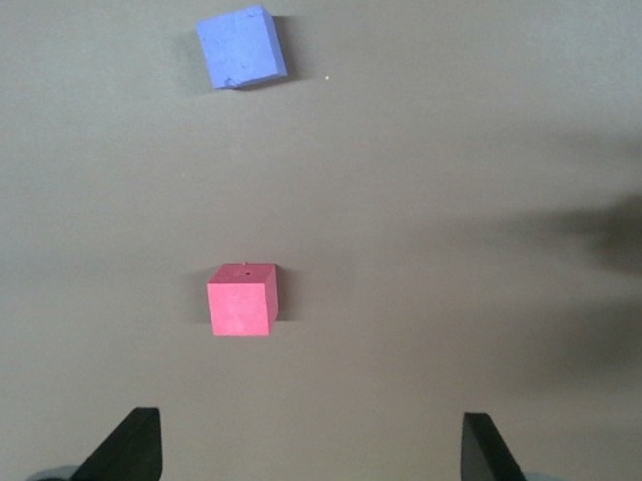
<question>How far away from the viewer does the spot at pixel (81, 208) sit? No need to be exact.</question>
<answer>0.58 meters</answer>
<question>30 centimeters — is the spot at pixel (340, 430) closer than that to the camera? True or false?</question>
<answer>false</answer>
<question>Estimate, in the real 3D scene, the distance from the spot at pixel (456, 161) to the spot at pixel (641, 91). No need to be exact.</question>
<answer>0.19 meters</answer>
